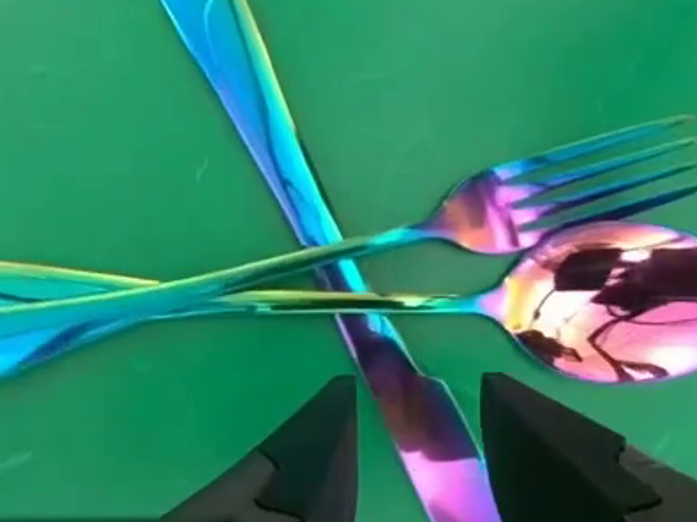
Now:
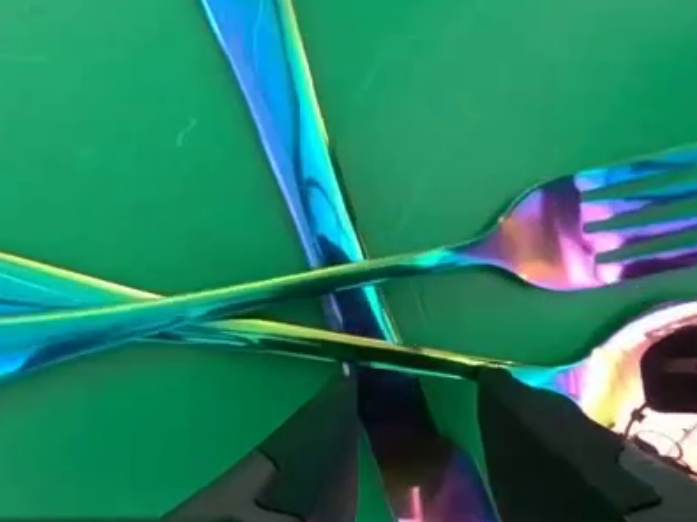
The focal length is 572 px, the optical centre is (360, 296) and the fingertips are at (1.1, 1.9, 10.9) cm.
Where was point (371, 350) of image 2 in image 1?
[352, 301]
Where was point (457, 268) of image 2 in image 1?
[415, 241]
